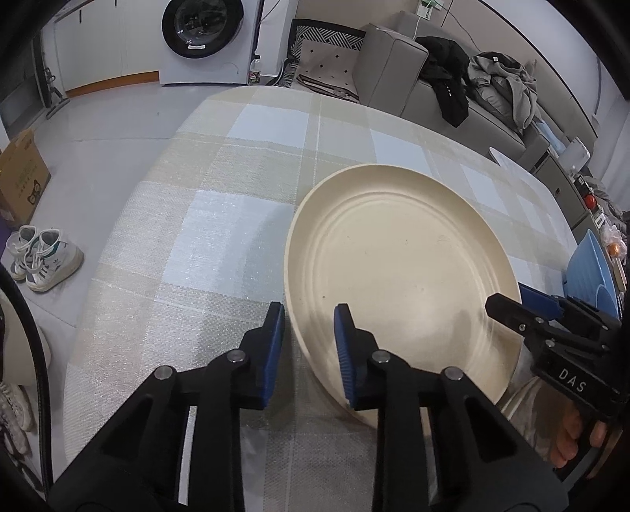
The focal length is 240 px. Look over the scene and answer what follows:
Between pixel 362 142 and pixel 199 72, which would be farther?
pixel 199 72

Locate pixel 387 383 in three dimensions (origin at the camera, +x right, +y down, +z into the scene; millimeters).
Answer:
(26, 43, 65)

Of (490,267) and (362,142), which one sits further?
(362,142)

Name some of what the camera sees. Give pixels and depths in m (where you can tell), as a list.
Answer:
- cream plate (398, 271): 0.196 m
- checked tablecloth (221, 220): 0.193 m
- grey sofa (391, 65): 1.125 m
- cardboard box (19, 177)

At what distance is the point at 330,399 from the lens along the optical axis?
0.14 m

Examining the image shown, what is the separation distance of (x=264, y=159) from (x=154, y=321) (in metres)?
0.19

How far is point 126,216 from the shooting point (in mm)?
175

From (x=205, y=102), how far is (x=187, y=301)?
30.0cm

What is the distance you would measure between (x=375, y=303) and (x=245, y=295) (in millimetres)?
97

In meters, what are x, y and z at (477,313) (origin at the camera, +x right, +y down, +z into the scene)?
(0.167, 0.066, 0.187)

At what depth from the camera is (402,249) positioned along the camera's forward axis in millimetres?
207

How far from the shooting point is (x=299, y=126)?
290mm

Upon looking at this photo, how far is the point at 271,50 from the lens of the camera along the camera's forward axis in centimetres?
129.7

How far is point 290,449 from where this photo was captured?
113 mm

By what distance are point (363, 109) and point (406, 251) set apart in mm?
289

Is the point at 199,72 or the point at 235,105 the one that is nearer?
the point at 235,105

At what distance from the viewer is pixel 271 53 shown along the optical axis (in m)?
1.32

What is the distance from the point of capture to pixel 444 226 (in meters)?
0.23
